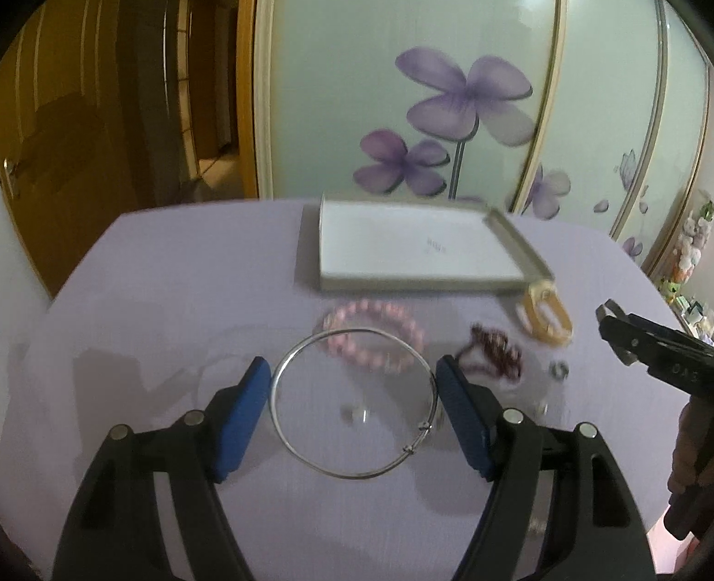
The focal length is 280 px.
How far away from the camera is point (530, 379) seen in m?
0.228

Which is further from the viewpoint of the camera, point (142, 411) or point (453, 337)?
point (453, 337)

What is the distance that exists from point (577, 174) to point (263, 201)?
1.141 metres

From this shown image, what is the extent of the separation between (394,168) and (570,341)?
2.136ft

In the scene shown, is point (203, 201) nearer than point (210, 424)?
No

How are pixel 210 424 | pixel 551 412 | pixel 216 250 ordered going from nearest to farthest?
pixel 210 424 < pixel 551 412 < pixel 216 250

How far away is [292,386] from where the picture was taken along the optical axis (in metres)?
0.212

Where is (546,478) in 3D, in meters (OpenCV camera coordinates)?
(0.157, 0.155, 0.154)

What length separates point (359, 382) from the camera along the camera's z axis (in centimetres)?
22.0

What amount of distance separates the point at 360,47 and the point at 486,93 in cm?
36.7

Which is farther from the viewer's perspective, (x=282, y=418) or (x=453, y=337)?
(x=453, y=337)

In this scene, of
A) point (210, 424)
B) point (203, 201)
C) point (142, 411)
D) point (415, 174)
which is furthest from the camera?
point (203, 201)

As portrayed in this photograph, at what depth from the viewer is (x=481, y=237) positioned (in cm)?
40.3

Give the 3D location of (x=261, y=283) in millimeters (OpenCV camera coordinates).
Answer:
(-103, -8, 293)

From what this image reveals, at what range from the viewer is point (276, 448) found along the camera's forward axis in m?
0.173

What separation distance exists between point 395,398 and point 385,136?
0.685 metres

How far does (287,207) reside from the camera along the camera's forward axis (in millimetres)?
418

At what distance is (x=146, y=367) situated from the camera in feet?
0.658

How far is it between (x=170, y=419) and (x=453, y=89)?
0.865 metres

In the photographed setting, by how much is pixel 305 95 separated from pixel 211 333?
62.7cm

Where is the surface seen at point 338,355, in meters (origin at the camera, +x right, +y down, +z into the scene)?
(-0.016, 0.056, 0.237)

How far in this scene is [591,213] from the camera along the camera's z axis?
0.933 meters

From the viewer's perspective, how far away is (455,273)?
33.3 centimetres
